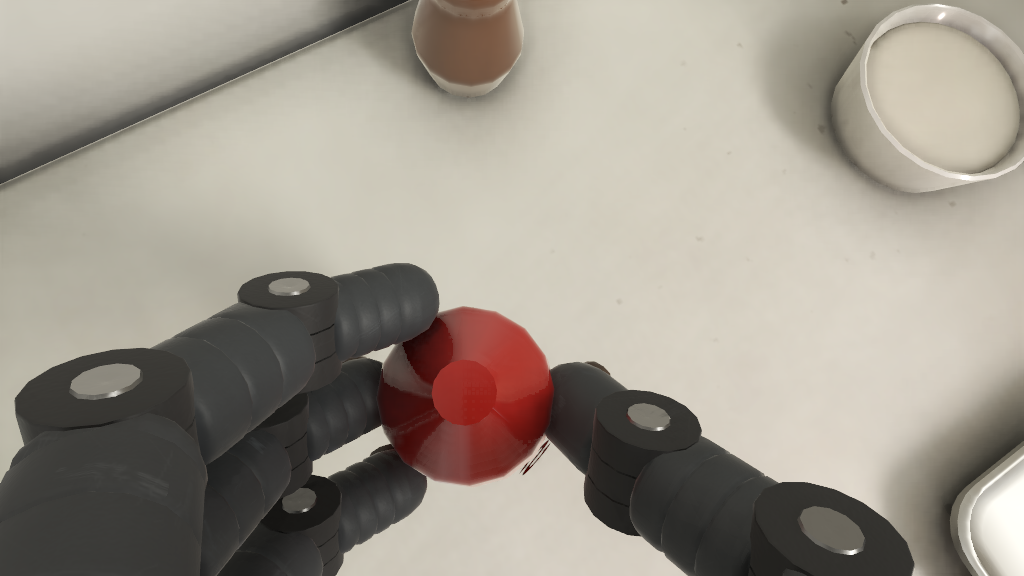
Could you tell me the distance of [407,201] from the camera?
256 mm

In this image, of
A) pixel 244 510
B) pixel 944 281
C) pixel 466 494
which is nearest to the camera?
pixel 244 510

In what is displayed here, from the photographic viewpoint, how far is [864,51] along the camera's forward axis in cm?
25.9

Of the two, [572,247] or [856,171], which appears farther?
[856,171]

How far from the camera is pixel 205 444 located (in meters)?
0.078

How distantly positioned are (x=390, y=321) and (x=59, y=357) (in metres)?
0.192

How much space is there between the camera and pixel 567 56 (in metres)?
0.279

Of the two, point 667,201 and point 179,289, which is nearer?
point 179,289

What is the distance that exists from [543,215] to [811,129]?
0.136m

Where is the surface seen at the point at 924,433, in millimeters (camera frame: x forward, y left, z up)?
(256, -175, -62)

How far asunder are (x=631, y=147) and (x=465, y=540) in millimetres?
180

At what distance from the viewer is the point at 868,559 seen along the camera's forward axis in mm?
82

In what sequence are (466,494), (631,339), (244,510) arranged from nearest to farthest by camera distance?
(244,510)
(466,494)
(631,339)

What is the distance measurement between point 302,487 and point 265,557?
18mm

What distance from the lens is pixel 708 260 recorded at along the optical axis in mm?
263

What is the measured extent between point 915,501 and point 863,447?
0.029m

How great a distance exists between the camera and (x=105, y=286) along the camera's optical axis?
0.236 metres

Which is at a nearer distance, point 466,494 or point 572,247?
point 466,494

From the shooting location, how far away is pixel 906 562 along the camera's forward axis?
8.2 centimetres

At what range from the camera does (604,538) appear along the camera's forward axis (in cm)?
23.3

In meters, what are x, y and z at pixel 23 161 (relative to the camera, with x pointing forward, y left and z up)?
(0.247, 0.200, 0.052)

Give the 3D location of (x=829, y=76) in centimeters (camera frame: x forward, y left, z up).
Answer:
(29.1, -15.3, 10.2)

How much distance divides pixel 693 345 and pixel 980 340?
0.435 ft
